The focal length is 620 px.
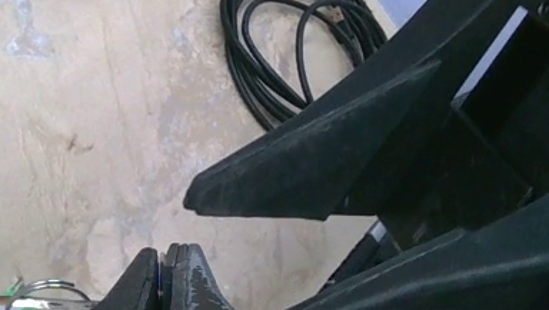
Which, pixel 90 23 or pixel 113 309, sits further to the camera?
pixel 90 23

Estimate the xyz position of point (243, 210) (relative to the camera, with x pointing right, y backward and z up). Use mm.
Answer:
(-10, -193, -17)

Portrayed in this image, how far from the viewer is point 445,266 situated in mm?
145

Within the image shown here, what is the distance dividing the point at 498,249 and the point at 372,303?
0.03m

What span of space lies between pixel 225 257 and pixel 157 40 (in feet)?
0.52

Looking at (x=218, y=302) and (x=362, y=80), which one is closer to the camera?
(x=218, y=302)

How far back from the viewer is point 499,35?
0.21m

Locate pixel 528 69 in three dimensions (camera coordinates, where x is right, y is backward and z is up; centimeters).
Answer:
(7.6, -19.4, 2.6)

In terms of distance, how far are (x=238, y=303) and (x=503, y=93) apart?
0.25m

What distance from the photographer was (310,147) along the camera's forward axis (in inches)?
7.34

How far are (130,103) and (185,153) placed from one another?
4.9 cm

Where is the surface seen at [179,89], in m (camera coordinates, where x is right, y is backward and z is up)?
(-0.068, -0.428, 0.046)

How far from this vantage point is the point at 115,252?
35.6 centimetres

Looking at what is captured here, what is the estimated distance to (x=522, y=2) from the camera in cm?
18.5

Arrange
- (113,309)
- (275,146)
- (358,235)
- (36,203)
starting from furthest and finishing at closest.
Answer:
(358,235)
(36,203)
(275,146)
(113,309)

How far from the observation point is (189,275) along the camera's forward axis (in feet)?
0.39

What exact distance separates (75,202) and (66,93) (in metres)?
0.07

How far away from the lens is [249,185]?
0.19m

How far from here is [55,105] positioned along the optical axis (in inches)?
14.32

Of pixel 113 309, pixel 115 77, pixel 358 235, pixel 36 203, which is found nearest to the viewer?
pixel 113 309

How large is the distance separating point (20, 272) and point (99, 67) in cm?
14.4

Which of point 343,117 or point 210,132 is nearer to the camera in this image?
point 343,117

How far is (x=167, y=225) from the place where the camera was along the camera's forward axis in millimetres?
385
